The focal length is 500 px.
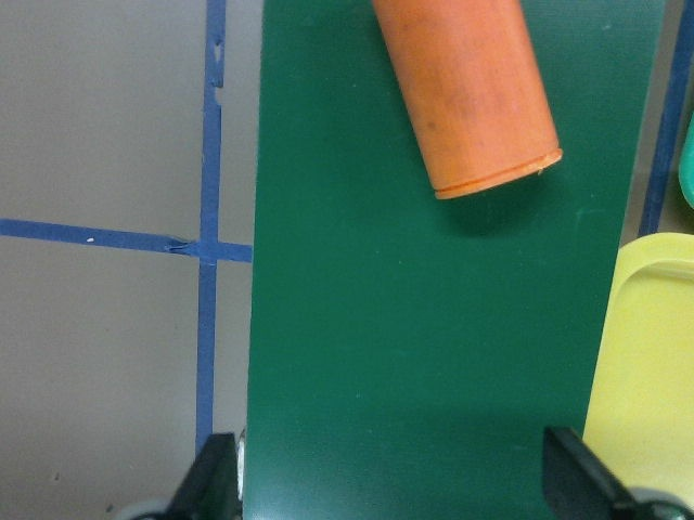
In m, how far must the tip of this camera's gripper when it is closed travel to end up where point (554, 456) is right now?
0.05

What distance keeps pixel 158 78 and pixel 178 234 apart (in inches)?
3.31

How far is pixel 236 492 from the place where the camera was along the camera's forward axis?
5.79 inches

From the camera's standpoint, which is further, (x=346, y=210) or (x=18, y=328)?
(x=18, y=328)

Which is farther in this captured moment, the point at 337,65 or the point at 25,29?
the point at 25,29

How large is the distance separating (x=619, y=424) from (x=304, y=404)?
19.0cm

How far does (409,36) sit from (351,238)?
0.08 m

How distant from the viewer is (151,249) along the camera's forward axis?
285mm

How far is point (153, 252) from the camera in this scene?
0.28 metres

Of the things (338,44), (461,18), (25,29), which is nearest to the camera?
(461,18)

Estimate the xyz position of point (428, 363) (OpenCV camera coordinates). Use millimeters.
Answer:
(32, 46, 215)

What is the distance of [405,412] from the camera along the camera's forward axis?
22.0 centimetres

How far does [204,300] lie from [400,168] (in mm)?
150

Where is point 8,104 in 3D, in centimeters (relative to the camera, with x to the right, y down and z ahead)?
(-18.9, -8.4, 27.3)

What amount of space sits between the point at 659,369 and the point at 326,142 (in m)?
0.23

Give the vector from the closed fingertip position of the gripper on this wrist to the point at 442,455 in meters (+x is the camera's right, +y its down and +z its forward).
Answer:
(0.029, 0.029, 0.064)

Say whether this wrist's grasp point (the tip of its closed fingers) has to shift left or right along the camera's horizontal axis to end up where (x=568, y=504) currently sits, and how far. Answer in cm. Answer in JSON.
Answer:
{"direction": "right", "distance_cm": 4.5}

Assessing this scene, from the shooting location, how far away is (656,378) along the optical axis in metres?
0.28

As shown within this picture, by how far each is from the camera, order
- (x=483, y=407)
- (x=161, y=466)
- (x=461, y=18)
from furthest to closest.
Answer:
(x=161, y=466)
(x=483, y=407)
(x=461, y=18)

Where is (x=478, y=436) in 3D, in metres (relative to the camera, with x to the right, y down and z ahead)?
(0.055, 0.079, 0.221)

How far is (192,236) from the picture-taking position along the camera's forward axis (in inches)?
11.09

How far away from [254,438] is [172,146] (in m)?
0.16

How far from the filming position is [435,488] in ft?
0.74

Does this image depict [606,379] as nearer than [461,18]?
No

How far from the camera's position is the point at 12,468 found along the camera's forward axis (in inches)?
12.55

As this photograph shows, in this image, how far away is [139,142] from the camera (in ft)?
0.90

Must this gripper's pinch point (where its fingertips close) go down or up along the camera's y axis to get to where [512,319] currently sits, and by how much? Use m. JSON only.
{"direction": "up", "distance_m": 0.034}
